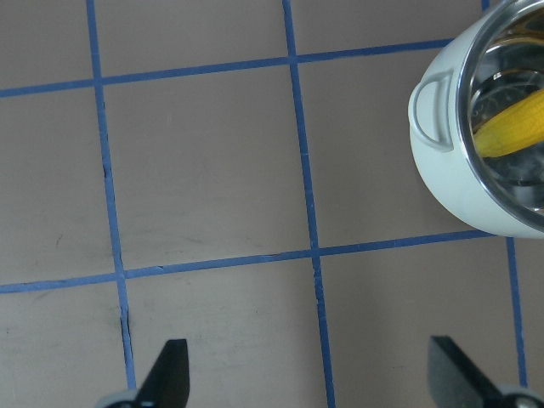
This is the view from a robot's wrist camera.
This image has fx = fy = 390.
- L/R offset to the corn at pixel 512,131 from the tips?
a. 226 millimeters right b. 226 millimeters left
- a. 226 millimeters right
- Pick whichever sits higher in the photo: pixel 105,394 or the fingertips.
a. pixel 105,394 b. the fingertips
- b. the fingertips
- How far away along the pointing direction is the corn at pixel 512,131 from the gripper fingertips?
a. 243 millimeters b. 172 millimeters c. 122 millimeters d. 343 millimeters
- a. 243 millimeters
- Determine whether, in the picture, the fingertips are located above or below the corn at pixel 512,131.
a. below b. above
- a. below
